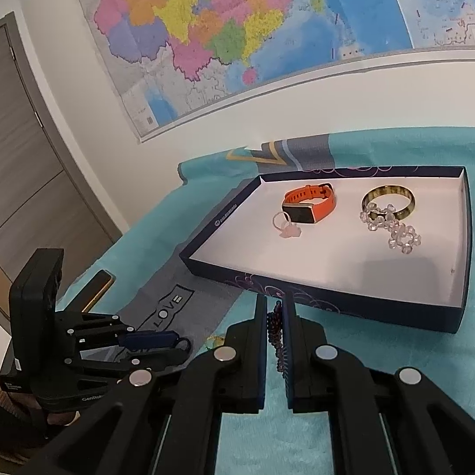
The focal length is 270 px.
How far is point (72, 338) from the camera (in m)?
0.180
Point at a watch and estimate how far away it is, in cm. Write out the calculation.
Pixel: (308, 213)
Endpoints: (282, 206), (335, 202)
Apparent size = sqrt((335 - 282)^2 + (206 - 202)^2) = 53 px
Actual size: about 6.4 cm
Depth = focal length * actual size / apparent size = 270 * 6.4 / 53 = 32.6 cm
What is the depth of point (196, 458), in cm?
3.7
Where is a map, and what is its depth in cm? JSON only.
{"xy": [195, 18], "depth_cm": 36.8}
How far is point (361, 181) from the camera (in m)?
0.322
